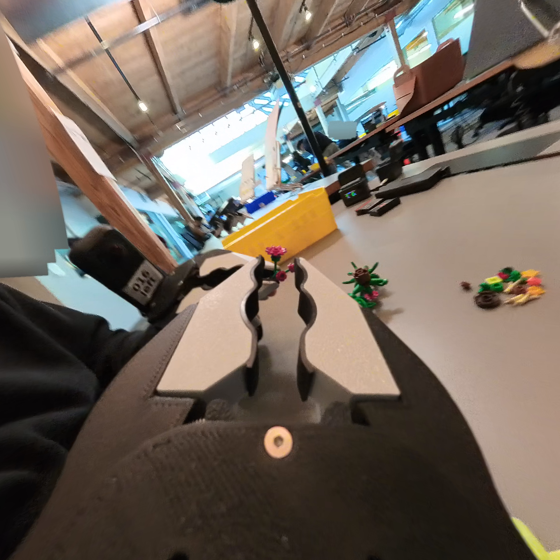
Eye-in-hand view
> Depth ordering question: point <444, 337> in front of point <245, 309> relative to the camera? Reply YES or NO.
NO
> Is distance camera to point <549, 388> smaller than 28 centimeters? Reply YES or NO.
YES
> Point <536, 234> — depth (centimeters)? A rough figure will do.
22
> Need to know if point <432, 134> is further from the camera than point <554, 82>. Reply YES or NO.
YES
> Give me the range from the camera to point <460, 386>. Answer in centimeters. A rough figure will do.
15
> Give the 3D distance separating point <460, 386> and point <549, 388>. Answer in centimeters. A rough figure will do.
4
